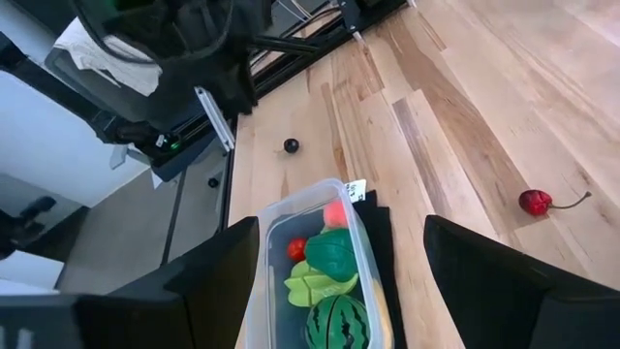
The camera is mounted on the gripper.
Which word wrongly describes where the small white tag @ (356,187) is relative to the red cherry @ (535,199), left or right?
right
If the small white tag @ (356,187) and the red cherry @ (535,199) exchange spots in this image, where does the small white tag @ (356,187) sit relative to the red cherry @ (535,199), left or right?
right
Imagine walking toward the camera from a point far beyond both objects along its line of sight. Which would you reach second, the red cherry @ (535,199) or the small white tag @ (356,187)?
the red cherry
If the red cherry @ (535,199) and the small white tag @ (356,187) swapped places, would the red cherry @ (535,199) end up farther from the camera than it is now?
yes
